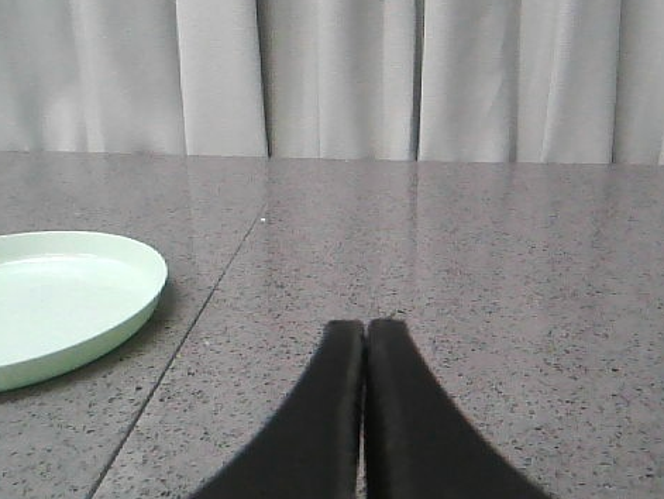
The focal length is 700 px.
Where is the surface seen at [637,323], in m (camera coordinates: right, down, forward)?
(0.180, 0.043, 0.406)

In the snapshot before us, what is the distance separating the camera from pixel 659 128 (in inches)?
28.13

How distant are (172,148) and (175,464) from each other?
53.9cm

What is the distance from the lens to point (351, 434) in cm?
8.3

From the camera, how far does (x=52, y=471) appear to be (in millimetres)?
306

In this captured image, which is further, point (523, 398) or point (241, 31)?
point (241, 31)

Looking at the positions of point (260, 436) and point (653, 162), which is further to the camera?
point (653, 162)

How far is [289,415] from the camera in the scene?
0.283ft

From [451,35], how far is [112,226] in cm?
38.2

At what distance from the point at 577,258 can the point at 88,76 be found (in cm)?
56.8

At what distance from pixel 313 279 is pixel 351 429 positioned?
0.390m

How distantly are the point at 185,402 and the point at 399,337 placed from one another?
10.25 inches

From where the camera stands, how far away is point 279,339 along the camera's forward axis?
1.320 feet

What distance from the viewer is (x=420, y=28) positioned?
2.357 feet

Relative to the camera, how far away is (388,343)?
10.6 centimetres

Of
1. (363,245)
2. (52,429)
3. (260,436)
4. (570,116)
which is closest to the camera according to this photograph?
(260,436)

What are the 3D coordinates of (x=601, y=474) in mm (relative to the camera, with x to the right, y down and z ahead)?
(112, 93, 293)

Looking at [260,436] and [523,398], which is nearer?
[260,436]

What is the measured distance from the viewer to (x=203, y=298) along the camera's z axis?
45.2 centimetres

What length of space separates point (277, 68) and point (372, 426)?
68.6cm

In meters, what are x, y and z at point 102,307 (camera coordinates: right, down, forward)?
(-0.138, 0.035, 0.433)

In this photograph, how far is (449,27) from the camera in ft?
2.286

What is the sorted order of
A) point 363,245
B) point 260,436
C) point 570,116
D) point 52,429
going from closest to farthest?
point 260,436 → point 52,429 → point 363,245 → point 570,116
